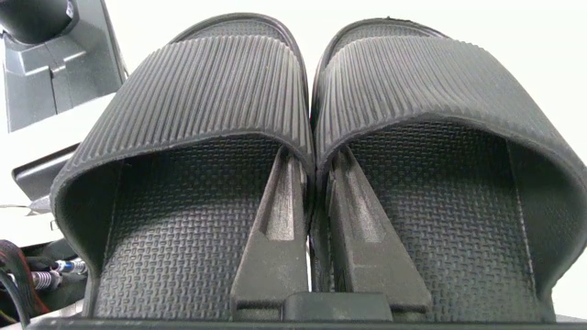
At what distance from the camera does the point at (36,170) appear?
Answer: 0.360m
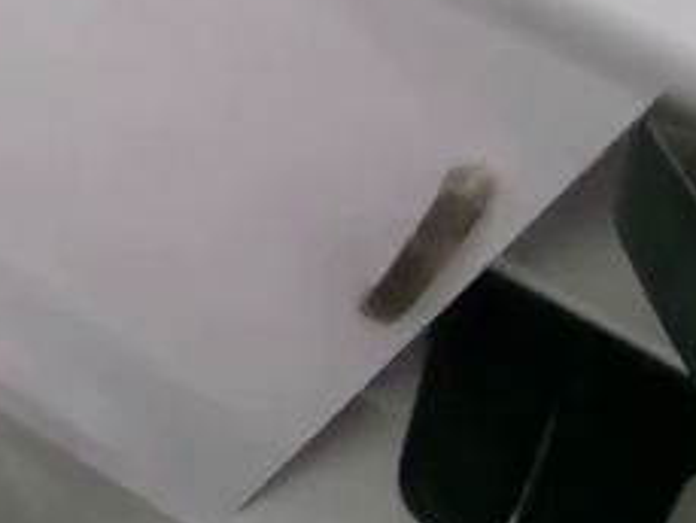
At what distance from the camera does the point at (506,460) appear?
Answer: 0.574m
